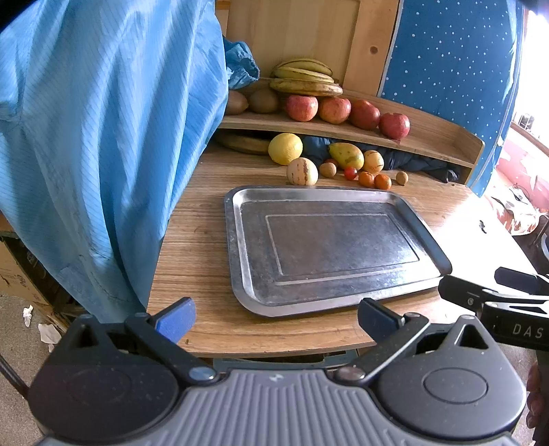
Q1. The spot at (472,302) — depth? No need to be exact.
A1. 12cm

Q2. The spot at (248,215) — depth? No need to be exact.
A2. 34cm

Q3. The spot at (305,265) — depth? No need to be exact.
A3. 29cm

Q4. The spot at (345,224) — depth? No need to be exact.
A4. 35cm

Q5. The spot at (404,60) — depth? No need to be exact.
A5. 43cm

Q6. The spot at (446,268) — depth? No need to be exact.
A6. 30cm

